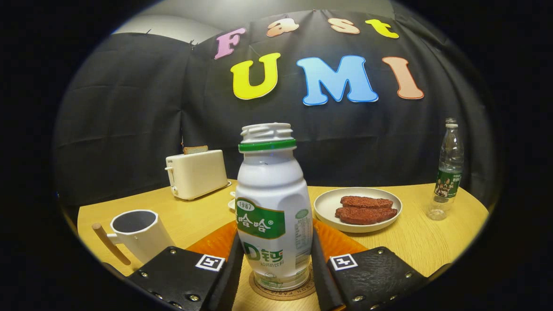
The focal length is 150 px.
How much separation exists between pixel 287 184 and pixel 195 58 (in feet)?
5.552

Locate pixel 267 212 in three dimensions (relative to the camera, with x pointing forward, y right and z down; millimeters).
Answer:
(84, -6, 38)

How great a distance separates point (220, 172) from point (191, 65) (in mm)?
1306

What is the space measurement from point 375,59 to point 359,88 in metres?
0.262

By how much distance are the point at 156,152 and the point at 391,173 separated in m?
1.493

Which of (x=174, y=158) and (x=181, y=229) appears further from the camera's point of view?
(x=174, y=158)

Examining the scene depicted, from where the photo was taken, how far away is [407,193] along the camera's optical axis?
32.8 cm

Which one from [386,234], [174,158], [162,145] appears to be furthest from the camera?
[162,145]

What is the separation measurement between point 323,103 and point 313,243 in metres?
0.714

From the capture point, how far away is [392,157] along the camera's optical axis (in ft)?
1.883

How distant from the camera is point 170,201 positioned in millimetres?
466

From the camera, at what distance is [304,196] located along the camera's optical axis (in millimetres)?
95

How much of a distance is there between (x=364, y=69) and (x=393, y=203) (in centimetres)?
71.6

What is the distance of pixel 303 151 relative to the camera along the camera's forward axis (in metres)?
0.742

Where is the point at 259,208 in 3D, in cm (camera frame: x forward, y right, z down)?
(8.5, -1.0, 3.6)

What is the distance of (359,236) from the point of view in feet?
0.708

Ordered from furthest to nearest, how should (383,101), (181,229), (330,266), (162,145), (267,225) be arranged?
(162,145), (383,101), (181,229), (267,225), (330,266)

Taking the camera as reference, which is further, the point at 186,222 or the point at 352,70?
the point at 352,70

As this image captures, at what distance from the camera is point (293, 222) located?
88 millimetres

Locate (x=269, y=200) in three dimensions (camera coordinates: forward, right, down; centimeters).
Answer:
(8.5, -0.4, 2.9)

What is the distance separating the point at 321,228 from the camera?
11.3 cm

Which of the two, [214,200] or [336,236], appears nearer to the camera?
[336,236]

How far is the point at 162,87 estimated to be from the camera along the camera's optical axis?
0.912 m
